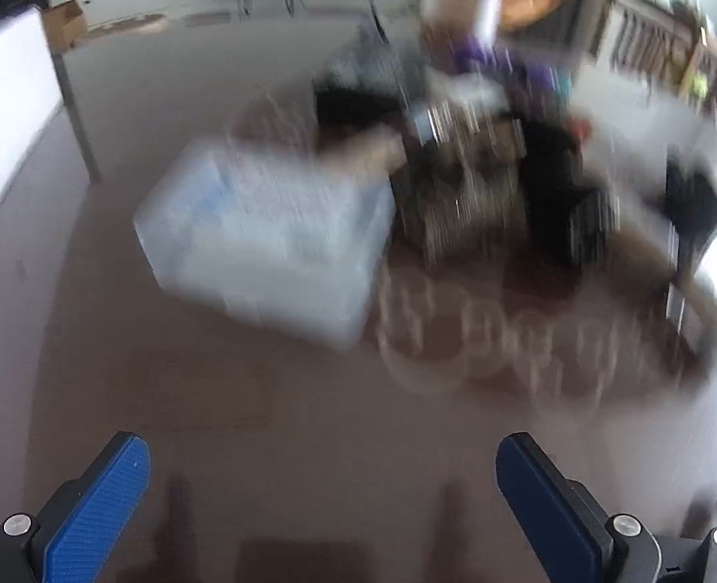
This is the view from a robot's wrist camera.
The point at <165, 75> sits 35 cm from the camera.
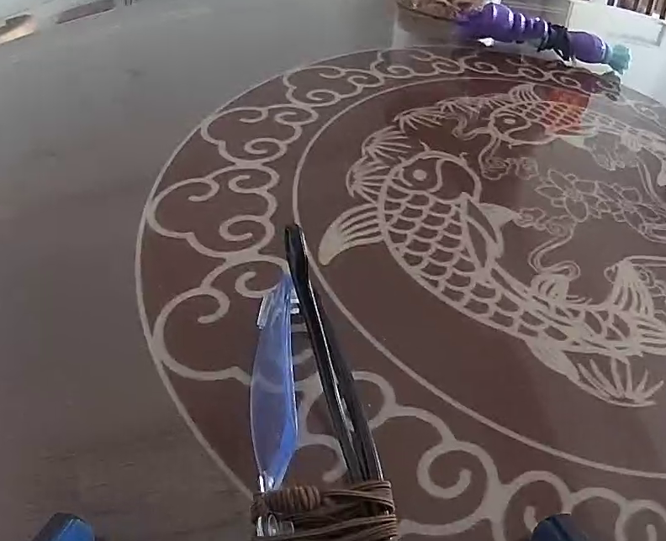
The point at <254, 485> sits 14 cm from the camera.
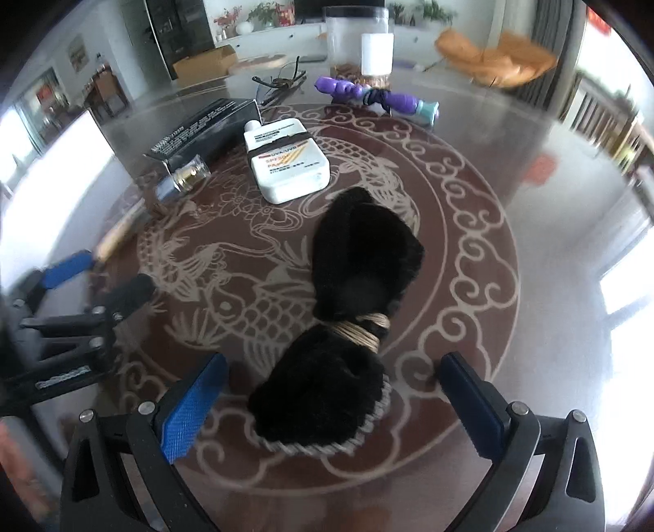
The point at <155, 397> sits 11 cm from the camera.
